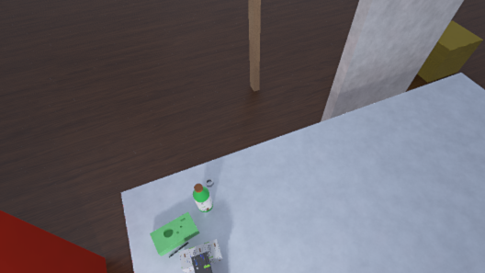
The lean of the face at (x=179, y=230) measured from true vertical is 89 degrees.
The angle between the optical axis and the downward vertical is 38 degrees.
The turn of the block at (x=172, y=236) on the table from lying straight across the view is 31 degrees.
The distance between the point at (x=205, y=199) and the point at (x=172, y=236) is 18.1 cm.
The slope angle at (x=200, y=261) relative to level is 18 degrees.
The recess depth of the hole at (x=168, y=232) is 2.2 cm.
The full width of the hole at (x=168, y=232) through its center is 3.5 cm.
